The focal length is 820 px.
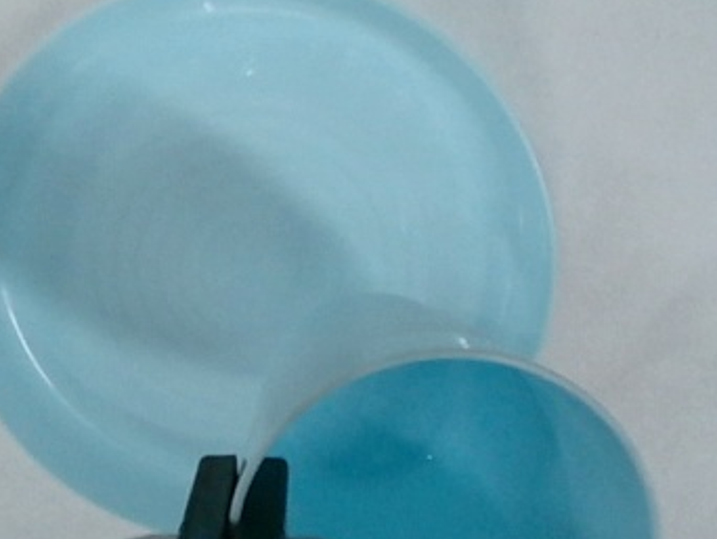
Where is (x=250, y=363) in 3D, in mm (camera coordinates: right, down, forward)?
(-36, 30, 265)

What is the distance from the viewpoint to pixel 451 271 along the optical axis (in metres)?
0.258

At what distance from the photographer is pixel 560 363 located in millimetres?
275

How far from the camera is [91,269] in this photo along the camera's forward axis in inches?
9.81

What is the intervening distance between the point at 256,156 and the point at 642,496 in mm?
138

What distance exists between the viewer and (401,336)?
0.768 feet

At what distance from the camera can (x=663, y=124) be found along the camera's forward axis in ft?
0.823

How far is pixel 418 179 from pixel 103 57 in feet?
0.328

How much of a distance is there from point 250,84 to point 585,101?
3.95 inches

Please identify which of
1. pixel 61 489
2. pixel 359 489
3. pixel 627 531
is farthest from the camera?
pixel 61 489

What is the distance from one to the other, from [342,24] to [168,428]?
0.142m

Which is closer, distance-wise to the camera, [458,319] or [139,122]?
[139,122]

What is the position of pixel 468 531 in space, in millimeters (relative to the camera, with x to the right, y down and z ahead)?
(27, 65, 207)

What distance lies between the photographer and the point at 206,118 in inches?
9.32

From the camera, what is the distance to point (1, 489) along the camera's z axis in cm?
27.7

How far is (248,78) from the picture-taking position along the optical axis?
234mm

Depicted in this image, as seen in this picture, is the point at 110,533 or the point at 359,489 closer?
the point at 359,489
